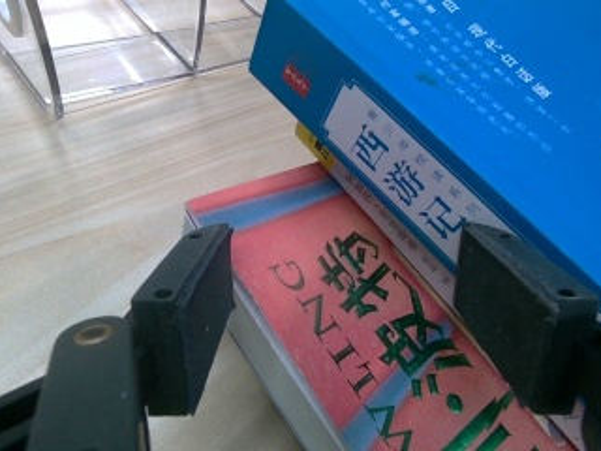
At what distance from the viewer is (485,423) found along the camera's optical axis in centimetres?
11.1

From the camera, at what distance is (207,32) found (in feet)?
0.850

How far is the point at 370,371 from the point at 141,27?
0.237 m

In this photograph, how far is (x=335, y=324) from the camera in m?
0.113

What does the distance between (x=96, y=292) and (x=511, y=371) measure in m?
0.139

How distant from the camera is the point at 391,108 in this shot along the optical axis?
0.303ft

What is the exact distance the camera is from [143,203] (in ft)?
0.584

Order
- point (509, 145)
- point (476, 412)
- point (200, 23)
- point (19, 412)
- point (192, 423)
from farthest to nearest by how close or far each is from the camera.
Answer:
point (200, 23) → point (192, 423) → point (476, 412) → point (509, 145) → point (19, 412)

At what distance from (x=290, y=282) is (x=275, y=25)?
0.225 feet

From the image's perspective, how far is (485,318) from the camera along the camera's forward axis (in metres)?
0.082

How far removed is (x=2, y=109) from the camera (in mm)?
183

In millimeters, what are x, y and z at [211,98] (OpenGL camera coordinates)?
(-50, 71, -227)

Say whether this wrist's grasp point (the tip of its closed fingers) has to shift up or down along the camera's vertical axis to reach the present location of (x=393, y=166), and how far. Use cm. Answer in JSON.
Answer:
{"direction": "up", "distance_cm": 2.1}

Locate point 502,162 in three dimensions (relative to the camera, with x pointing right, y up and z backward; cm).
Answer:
(4.4, 1.4, -8.9)

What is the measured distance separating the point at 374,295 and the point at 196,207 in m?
0.059

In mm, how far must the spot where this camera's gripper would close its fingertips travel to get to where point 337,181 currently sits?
38

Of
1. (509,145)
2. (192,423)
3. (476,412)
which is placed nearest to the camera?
(509,145)

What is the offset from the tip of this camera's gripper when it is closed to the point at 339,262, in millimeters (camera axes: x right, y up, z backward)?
(0, -5, -12)

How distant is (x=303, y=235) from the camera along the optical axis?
0.412 ft

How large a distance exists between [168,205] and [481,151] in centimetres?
13.6

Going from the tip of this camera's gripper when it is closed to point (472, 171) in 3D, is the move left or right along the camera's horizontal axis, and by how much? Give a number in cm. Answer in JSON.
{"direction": "right", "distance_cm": 2.5}

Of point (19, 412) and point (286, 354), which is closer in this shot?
point (19, 412)

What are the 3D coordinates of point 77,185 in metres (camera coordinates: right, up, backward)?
(-0.095, 0.017, -0.174)

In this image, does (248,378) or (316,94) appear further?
(248,378)

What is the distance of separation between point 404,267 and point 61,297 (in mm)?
122

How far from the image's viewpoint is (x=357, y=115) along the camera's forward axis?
0.325 ft
